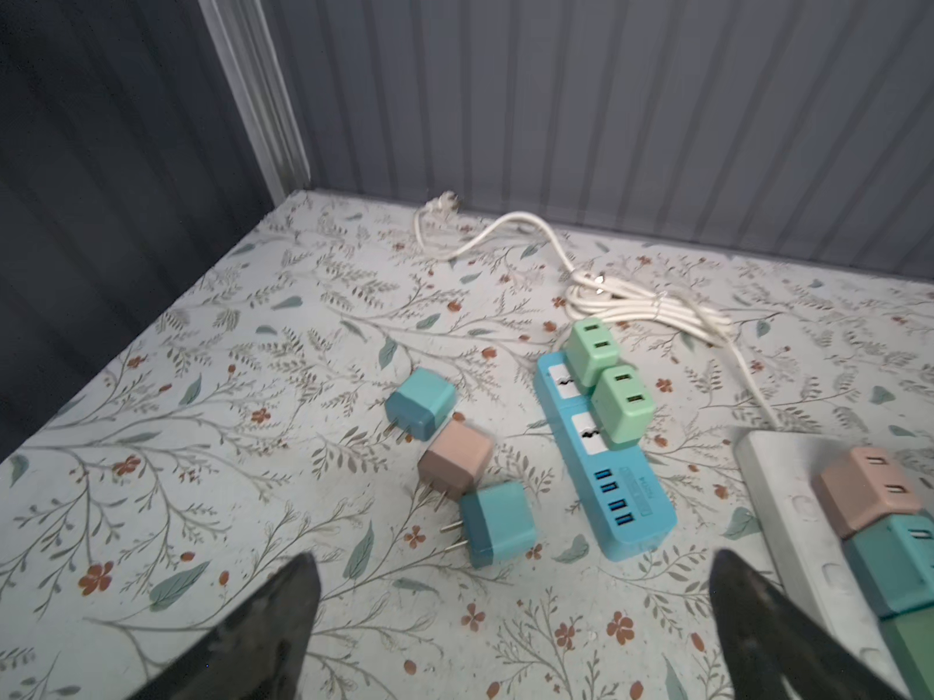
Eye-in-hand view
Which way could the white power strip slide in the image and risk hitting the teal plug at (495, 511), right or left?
left
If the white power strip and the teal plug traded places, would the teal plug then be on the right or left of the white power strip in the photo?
right
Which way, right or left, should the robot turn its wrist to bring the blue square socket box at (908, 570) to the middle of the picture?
right
